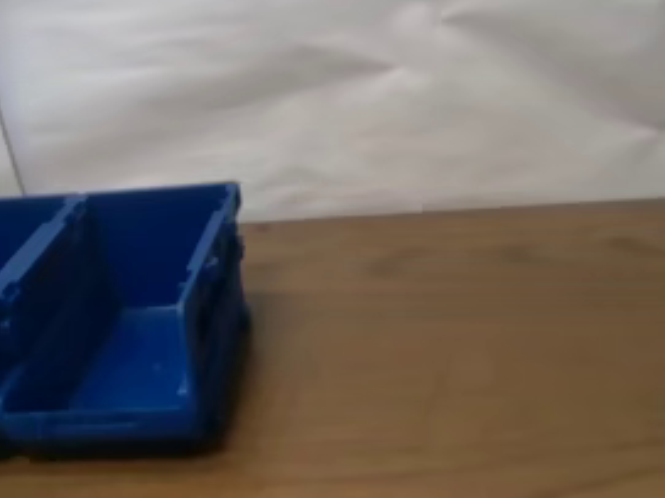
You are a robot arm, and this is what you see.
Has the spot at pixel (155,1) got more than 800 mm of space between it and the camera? No.
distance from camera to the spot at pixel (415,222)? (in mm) 605 mm.
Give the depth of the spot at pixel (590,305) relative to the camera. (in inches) 18.7 in.
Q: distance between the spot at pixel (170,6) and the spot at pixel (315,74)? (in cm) 10.6 cm.
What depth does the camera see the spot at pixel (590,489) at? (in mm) 338 mm.
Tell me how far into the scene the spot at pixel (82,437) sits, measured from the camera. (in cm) 36.6 cm.
